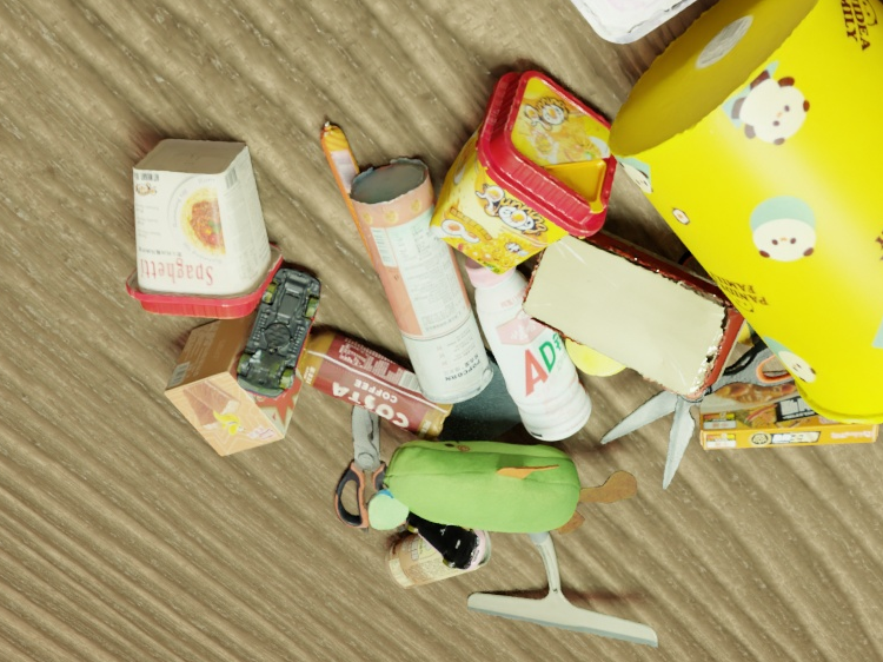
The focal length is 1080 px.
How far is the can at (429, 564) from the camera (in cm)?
121.0
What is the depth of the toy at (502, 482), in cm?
104.2
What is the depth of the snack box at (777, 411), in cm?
98.9
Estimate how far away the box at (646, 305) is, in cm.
87.2
